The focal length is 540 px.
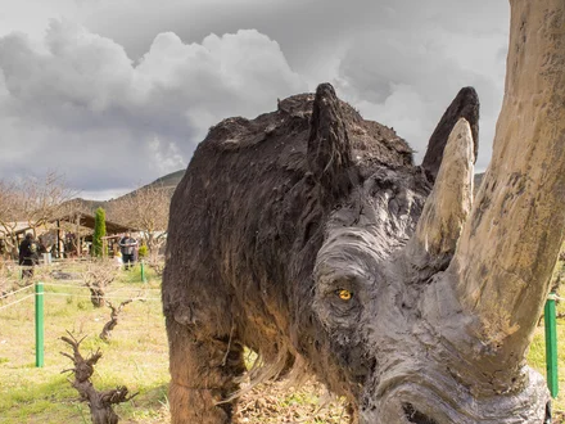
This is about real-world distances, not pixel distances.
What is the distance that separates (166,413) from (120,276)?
1521 cm

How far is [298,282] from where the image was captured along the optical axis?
2.66 metres

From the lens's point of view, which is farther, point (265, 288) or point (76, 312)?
point (76, 312)

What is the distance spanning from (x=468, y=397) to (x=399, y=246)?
748 mm

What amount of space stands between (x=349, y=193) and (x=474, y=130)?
2.79ft

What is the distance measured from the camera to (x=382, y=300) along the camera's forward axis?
6.71 ft

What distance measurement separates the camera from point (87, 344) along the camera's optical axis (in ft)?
28.9

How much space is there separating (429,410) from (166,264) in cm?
273

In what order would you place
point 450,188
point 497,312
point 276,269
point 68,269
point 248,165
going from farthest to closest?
point 68,269, point 248,165, point 276,269, point 450,188, point 497,312

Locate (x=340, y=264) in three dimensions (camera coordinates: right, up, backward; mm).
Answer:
(238, -211, -2195)

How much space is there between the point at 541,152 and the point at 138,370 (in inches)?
266

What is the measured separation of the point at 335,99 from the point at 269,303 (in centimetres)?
130

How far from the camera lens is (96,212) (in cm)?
3190

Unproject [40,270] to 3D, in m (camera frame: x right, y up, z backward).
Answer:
(-9.01, -2.18, -20.48)

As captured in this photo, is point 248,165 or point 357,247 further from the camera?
point 248,165

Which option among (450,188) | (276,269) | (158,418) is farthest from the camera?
(158,418)

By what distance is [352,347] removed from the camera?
213cm

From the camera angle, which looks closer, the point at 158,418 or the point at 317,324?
the point at 317,324

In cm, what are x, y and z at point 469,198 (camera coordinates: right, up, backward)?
(67, 5, -193)

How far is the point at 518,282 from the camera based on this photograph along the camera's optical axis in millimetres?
1524

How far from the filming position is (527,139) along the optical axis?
1.49 m

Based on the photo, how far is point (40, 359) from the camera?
7.79 m

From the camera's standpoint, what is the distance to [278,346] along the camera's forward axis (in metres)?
3.65
